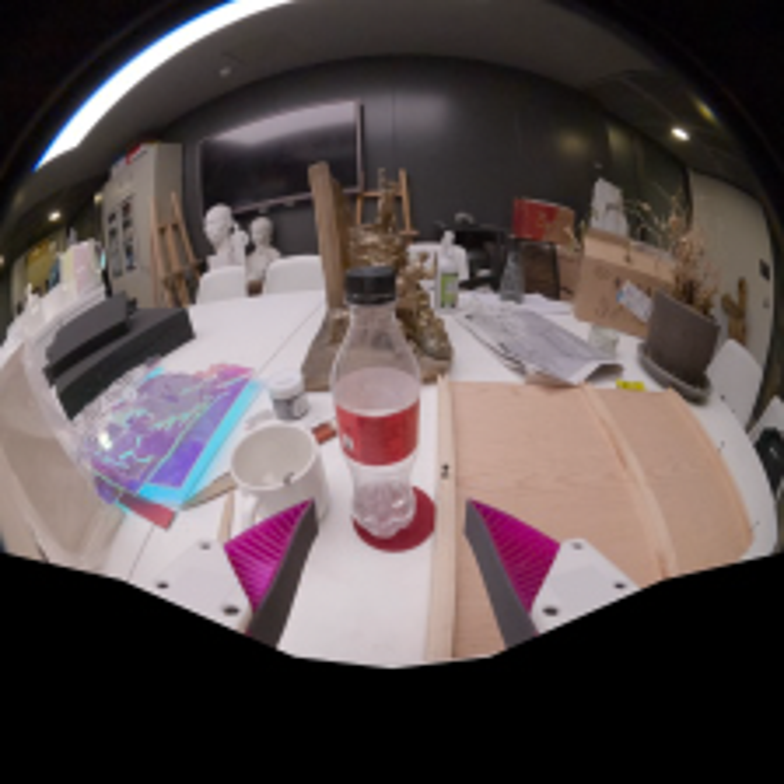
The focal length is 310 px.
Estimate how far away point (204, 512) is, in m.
0.29
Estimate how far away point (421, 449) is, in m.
0.39
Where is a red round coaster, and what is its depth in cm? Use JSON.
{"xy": [421, 523], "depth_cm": 29.0}
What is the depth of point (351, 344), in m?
0.18
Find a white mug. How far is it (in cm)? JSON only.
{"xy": [274, 467], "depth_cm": 31.2}
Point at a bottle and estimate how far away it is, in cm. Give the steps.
Position in the image: (372, 386)
Edge pixels: (337, 402), (418, 402)
Span in pixels = 418 - 337 = 81 px
Actual span ≈ 5.1 cm
Distance from the camera = focal length × actual span / span in pixels = 310 × 5.1 / 81 = 19.5 cm
